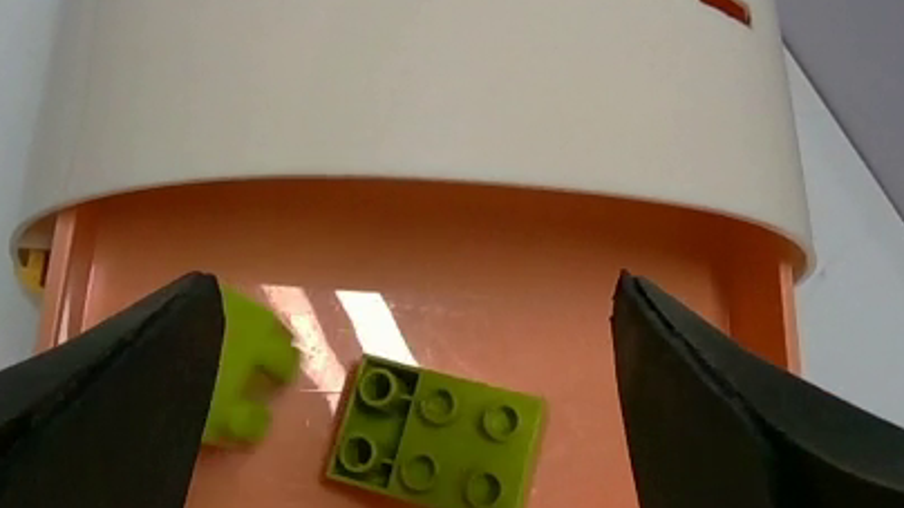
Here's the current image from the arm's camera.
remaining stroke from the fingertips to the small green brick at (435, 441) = 0.006 m
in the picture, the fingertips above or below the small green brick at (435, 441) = above
